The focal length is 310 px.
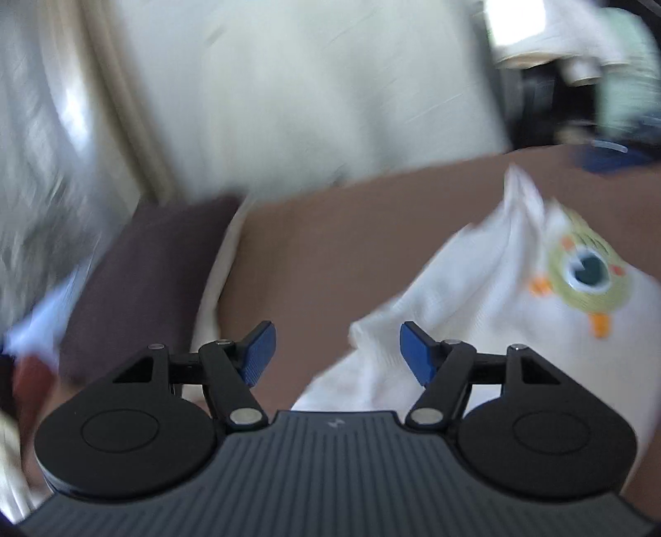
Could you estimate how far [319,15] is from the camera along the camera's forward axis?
61.4 centimetres

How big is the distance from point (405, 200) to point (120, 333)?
0.47 m

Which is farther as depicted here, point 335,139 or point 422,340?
point 335,139

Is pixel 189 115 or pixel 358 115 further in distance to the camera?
pixel 189 115

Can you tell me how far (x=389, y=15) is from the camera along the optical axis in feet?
2.05

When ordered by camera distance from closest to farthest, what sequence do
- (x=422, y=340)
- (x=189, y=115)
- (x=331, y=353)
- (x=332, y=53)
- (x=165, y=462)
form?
(x=165, y=462), (x=422, y=340), (x=331, y=353), (x=332, y=53), (x=189, y=115)

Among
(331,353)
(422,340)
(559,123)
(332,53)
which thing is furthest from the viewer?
(559,123)

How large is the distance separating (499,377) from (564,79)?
42.01 inches

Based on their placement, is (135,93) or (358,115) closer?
(358,115)

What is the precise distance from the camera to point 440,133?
0.75 metres

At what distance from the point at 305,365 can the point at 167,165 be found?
1.18 meters

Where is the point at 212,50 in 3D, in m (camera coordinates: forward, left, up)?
(0.670, 0.350, 0.597)

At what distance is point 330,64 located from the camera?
662 mm

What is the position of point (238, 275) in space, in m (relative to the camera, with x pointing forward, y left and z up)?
(0.462, 0.151, -0.023)

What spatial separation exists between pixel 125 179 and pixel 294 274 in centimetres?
85.0

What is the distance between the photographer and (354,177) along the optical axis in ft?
2.58

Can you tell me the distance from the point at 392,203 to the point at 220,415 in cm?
48.8

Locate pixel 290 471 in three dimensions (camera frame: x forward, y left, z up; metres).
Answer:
(0.046, 0.008, -0.039)

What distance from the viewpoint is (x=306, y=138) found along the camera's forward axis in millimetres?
753

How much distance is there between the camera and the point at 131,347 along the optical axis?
28.6 cm

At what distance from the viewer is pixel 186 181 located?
3.885 ft

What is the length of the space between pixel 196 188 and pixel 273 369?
1118mm

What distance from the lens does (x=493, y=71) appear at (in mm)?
759
